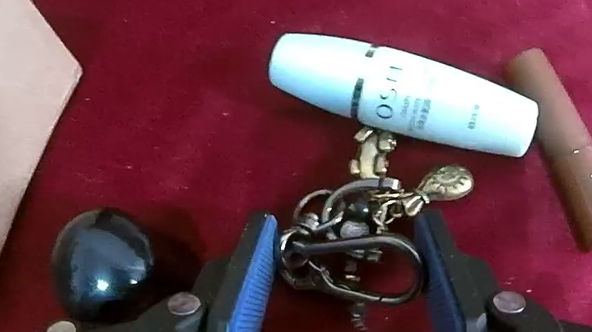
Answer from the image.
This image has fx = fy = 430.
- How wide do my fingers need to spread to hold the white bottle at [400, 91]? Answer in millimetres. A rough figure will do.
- Around 26mm
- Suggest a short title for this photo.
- Gripper Above Assorted Small Items
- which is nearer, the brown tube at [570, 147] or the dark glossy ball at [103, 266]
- The dark glossy ball
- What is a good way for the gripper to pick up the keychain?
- Grip its metal clip
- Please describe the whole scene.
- Two blue-padded gripper fingers reach over a red surface, on either side of a metal clip with charms attached. A white bottle with dark lettering lies behind it, and a brown tube lies at the right. A dark, shiny rounded object sits at the lower left, and part of a pale flat-looking object shows at the upper left.
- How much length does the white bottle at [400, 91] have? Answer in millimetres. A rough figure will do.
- Around 89mm
